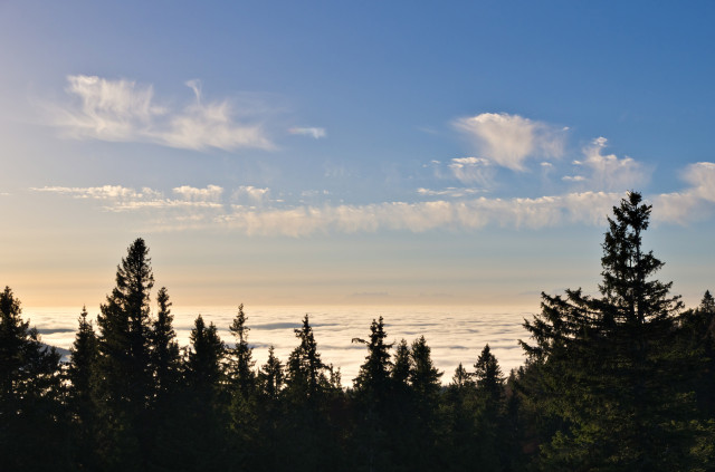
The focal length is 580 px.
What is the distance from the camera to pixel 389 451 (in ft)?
158

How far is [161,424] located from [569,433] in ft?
170

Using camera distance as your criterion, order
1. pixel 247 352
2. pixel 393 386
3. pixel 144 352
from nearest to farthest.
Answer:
pixel 144 352 → pixel 393 386 → pixel 247 352

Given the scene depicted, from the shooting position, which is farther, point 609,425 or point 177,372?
point 177,372

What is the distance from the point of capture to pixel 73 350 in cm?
4331

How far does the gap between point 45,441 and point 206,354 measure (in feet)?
44.4

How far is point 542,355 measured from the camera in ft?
96.5

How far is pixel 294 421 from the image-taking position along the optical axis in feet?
155

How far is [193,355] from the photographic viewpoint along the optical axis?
4453 cm

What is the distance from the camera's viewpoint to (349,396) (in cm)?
5353

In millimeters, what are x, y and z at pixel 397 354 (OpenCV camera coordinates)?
(3599, 10747, 52750)

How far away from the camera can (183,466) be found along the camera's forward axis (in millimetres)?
38438

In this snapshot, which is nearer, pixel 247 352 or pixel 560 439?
pixel 560 439

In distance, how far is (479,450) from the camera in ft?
202

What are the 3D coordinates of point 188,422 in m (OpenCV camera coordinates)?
(-11.51, 12.69, 39.53)

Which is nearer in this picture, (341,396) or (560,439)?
(560,439)

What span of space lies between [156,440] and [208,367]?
7.62 metres

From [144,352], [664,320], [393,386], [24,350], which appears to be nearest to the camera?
[664,320]

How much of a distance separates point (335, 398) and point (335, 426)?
4.53 metres

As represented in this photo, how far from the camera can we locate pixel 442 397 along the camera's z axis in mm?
65000

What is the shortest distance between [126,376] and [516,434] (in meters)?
56.1

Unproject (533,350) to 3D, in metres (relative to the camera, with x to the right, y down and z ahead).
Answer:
(9.04, 5.91, 29.88)

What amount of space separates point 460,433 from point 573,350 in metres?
37.4
